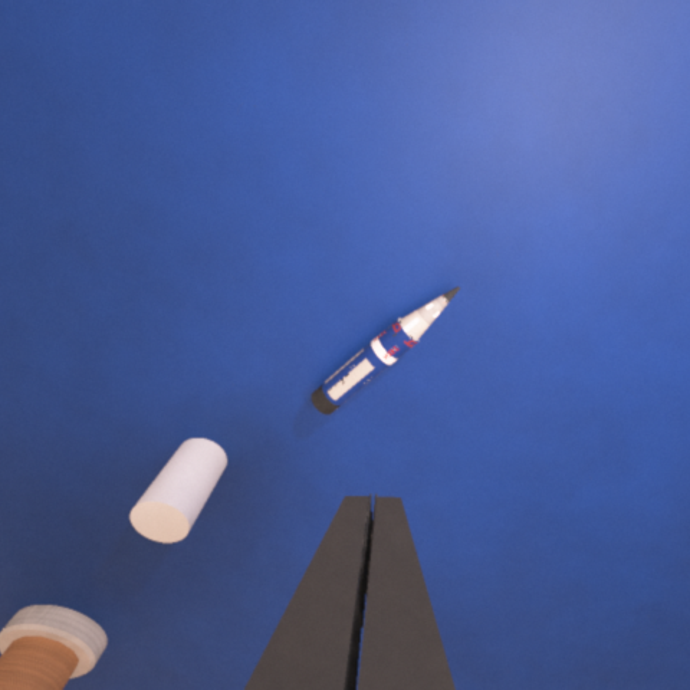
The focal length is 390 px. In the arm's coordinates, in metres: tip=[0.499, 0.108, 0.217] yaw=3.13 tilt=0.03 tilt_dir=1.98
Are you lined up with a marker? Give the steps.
Marker: pixel (377, 355)
Where the gripper would land: (386, 346)
Offset right in the image ~ -0.005 m
Offset up in the image ~ -0.006 m
Image right, in the arm's axes = (cos(yaw), sin(yaw)) = (cos(3.13), sin(3.13)) = (-1.000, 0.012)
Image up, in the arm's axes = (-sin(yaw), cos(yaw)) = (-0.012, -1.000)
Move = offset right * image right + offset up * image up = -0.005 * (-1.000, 0.012) + (-0.006) * (-0.012, -1.000) = (0.005, 0.006) m
New position = tip + move = (0.499, 0.108) + (0.005, 0.006) = (0.504, 0.114) m
Length of the move = sqrt(0.005**2 + 0.006**2) = 0.008 m
Lined up (within 0.02 m)? 0.008 < 0.02, so yes
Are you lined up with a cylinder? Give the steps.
Cylinder: pixel (178, 492)
Where the gripper would land: (386, 346)
Offset right in the image ~ -0.128 m
Offset up in the image ~ -0.087 m
Image right, in the arm's axes = (cos(yaw), sin(yaw)) = (cos(3.13), sin(3.13)) = (-1.000, 0.012)
Image up, in the arm's axes = (-sin(yaw), cos(yaw)) = (-0.012, -1.000)
Move = offset right * image right + offset up * image up = -0.128 * (-1.000, 0.012) + (-0.087) * (-0.012, -1.000) = (0.129, 0.085) m
New position = tip + move = (0.499, 0.108) + (0.129, 0.085) = (0.628, 0.193) m
Length of the move = sqrt(0.129**2 + 0.085**2) = 0.154 m
Lined up (within 0.02 m)? 0.154 >= 0.02, so no
